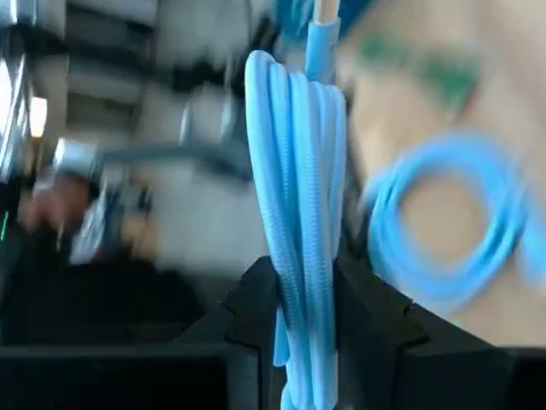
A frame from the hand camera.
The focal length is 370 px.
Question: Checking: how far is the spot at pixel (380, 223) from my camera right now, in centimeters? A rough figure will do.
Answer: approximately 36 centimeters

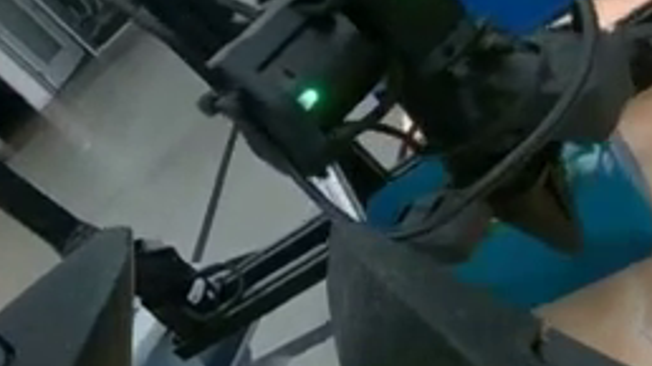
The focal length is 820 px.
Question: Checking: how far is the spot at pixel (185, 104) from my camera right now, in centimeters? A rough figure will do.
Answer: approximately 466 centimeters

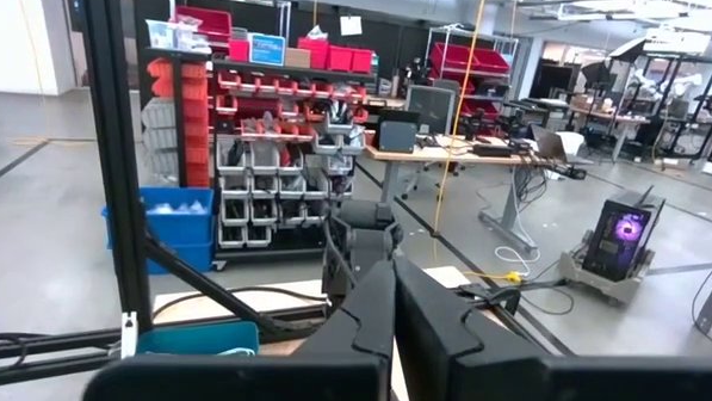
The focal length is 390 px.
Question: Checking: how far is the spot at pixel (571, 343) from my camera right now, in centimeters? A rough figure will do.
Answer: approximately 217 centimeters

